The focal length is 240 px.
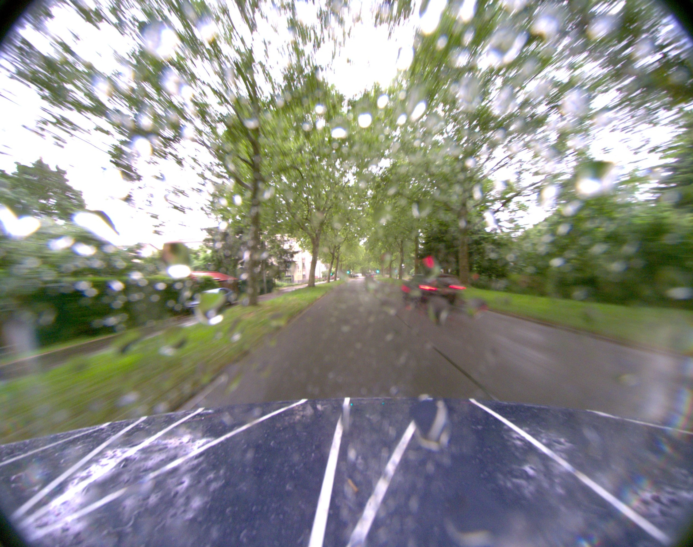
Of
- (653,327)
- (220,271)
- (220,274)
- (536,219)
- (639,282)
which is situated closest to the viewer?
(653,327)

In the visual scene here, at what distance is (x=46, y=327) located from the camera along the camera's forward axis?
349 inches

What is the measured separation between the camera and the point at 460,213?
725 inches

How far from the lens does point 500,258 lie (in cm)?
2419

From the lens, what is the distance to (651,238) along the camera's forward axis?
1160 cm

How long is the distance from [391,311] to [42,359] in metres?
12.0

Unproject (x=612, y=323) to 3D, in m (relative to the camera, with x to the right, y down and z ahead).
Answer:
(6.79, 1.21, 6.24)

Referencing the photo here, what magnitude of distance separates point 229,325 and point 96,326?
732 cm

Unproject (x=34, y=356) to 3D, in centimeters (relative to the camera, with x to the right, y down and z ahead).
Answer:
(-993, 256, 772)

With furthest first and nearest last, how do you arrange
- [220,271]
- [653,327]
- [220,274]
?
1. [220,271]
2. [220,274]
3. [653,327]

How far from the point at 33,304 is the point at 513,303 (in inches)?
727

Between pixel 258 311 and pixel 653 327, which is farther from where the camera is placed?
pixel 258 311

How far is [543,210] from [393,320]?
19.2m

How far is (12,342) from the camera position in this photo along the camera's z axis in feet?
26.2

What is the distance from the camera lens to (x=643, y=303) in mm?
11930

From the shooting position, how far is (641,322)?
248 inches

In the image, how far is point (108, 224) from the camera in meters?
13.9

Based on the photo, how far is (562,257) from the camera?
700 inches

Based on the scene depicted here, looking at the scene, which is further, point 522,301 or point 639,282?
point 639,282

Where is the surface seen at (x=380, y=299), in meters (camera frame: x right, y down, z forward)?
(2.06, 1.45, 15.40)

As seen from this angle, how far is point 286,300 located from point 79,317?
29.7 feet

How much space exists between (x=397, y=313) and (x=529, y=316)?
14.2ft

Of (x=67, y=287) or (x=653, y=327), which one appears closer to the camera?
(x=653, y=327)
